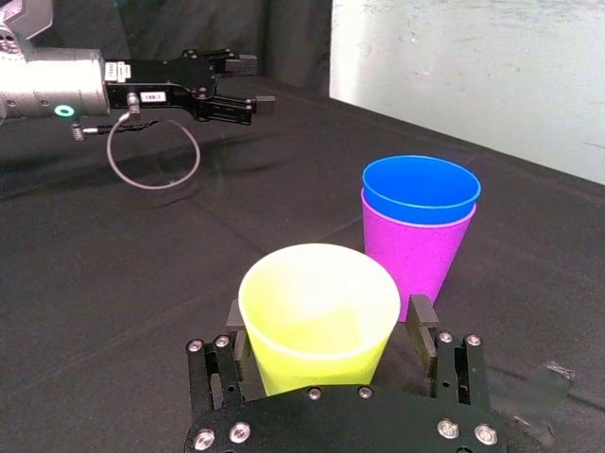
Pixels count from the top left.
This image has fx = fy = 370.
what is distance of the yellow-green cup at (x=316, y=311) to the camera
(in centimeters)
Looks like 18.4 centimetres.
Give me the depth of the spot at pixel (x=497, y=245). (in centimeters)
Looks like 30.7 centimetres.
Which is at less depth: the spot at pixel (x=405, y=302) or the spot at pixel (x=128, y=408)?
The spot at pixel (x=128, y=408) is closest.
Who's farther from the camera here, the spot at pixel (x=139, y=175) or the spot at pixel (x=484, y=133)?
It would be the spot at pixel (x=484, y=133).
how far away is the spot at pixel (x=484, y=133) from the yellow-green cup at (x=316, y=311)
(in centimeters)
Around 71.0 centimetres, point to point.
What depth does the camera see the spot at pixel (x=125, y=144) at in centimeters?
Close to 50.1 centimetres.
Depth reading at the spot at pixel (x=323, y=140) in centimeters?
Maybe 50.6 centimetres.
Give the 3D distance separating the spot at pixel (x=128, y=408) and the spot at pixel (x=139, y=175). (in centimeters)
I get 29.4 centimetres.
